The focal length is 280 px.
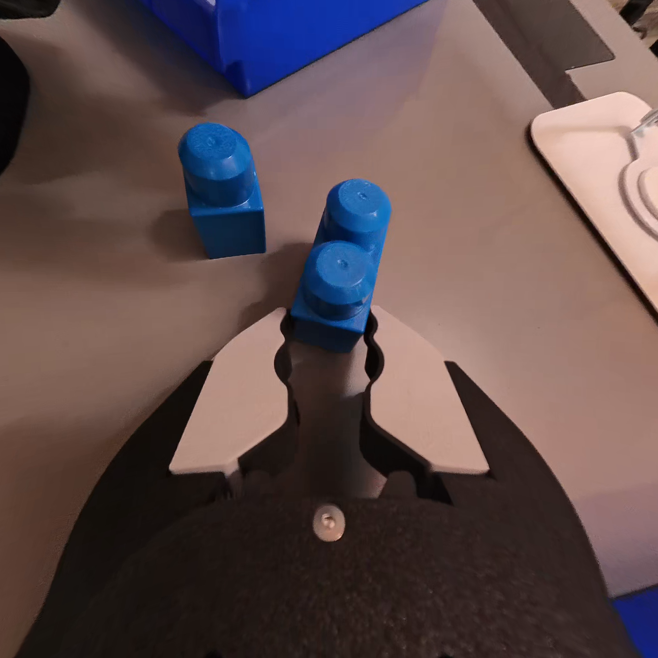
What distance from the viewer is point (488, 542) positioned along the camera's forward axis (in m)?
0.05

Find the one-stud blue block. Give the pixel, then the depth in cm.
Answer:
[222, 199], 11.7 cm

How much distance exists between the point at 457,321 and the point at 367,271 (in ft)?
0.32

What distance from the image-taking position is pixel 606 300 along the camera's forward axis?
19.9cm

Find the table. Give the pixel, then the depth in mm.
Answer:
[463,231], 191 mm

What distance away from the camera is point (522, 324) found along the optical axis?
0.591ft

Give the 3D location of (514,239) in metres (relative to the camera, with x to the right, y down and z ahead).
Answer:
(0.133, -0.064, 0.198)

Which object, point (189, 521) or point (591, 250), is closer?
point (189, 521)

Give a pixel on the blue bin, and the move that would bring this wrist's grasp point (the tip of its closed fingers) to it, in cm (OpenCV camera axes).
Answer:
(284, 39), offset (-2.7, -17.0, 2.7)

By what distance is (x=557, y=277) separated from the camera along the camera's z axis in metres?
0.20

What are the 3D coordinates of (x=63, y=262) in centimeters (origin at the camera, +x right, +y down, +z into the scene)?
(-13.3, -3.3, 13.8)

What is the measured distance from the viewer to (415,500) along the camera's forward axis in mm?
53

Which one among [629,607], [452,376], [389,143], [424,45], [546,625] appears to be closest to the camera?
[546,625]

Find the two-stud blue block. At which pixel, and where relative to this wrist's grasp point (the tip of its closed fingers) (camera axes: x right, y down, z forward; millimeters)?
(341, 270), offset (5, -12, -45)

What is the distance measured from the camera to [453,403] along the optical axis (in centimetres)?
7.8

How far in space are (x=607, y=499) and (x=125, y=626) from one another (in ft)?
0.76

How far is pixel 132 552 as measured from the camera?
0.05m

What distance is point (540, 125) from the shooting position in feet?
0.76

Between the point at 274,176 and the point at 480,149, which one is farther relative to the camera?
the point at 480,149

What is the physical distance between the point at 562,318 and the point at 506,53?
0.26 m

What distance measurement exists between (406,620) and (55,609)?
5.4 centimetres
